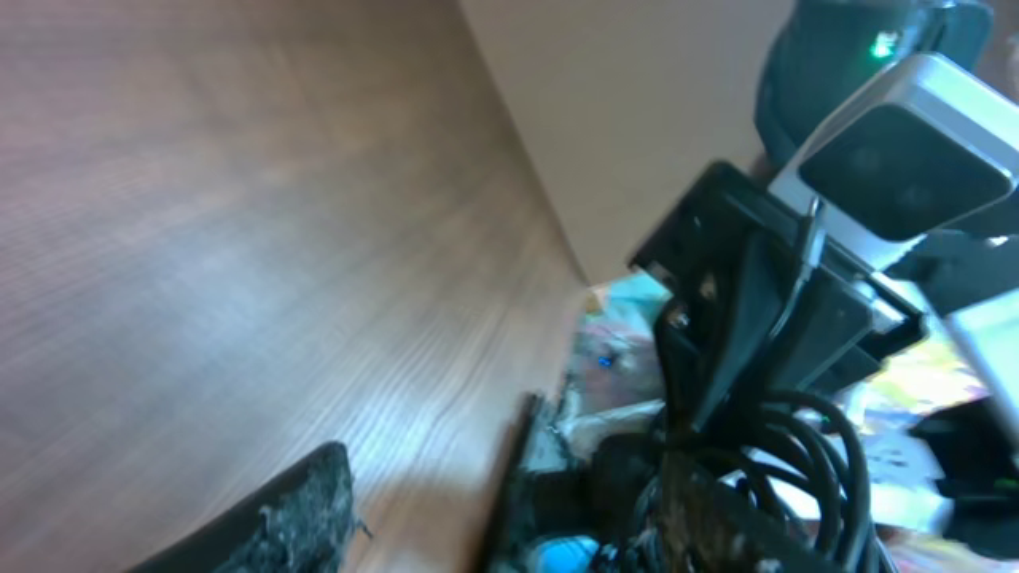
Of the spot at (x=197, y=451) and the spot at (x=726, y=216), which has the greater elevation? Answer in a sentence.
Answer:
The spot at (x=726, y=216) is higher.
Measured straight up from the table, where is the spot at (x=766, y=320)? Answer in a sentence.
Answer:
Its height is 11.1 inches.
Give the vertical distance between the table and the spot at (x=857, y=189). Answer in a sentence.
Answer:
Its height is 12.5 inches.
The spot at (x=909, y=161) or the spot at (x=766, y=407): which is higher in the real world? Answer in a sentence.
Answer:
The spot at (x=909, y=161) is higher.
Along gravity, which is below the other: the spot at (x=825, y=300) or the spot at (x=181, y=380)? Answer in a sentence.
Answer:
The spot at (x=181, y=380) is lower.
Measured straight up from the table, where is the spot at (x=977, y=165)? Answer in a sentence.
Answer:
It's 13.4 inches up.
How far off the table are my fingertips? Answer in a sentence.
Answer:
The tips are 9.2 inches up.
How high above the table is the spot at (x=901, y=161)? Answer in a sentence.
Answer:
It's 12.9 inches up.
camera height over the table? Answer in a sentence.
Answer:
It's 11.2 inches up.
